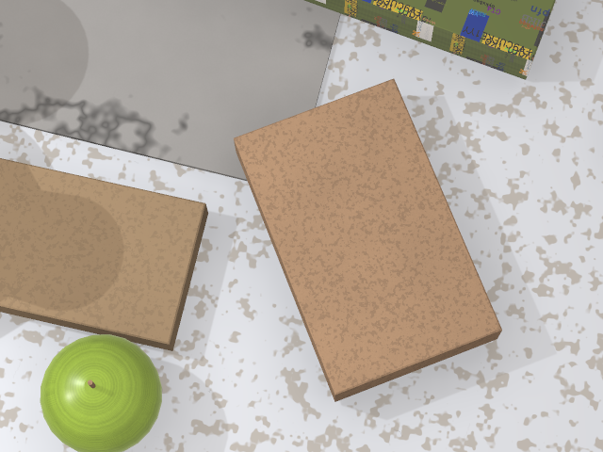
Query: Depth reading at pixel column 57, row 73? Use cm. Format: JSON
Result: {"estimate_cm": 86.3}
Query: How far back from the lens is the box located at column 366, row 239? Use cm. Format: JSON
Result: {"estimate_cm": 80.7}
Query: Tell me if pixel column 79, row 329 is beyond 60 centimetres from the camera. Format: JSON
Result: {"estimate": true}
Query: What's the z-distance of pixel column 153, row 385 from the camera? Use cm. Format: JSON
Result: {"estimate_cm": 77.6}
Query: Estimate depth: pixel column 329, row 108. Use cm. Format: JSON
Result: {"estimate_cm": 82.7}
Query: how far between pixel column 160, row 286 and the box located at column 366, row 239
Use cm. Format: JSON
Result: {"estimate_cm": 11.2}
